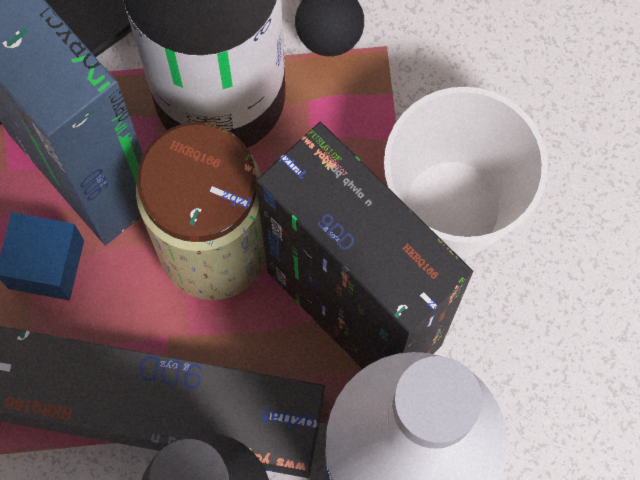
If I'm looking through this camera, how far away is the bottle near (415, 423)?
518 mm
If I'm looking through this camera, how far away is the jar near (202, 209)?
711 mm
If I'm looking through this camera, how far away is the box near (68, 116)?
664 mm
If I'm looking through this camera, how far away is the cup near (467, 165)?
853 mm
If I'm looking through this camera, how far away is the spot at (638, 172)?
859 mm
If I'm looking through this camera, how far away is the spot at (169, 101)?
794 mm
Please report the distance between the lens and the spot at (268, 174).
671 mm
